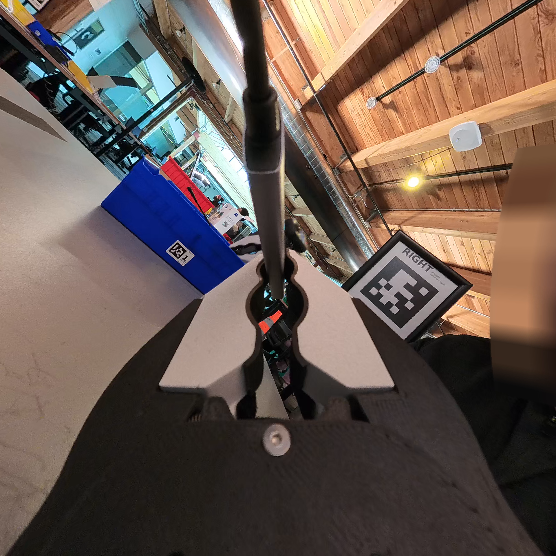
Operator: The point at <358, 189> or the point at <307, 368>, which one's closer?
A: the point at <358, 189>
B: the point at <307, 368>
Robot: B
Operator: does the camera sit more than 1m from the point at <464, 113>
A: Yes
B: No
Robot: A
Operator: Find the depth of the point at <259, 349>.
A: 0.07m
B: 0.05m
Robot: A
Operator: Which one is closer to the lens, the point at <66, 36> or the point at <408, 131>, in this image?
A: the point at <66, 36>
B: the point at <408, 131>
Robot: B
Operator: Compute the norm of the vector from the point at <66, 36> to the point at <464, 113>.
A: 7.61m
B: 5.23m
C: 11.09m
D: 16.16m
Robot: A
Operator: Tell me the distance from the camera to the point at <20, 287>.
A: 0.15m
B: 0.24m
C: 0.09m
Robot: A
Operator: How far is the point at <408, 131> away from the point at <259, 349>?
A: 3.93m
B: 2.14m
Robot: A
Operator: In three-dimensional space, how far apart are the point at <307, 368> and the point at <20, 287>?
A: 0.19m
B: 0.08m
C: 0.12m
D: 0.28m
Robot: A
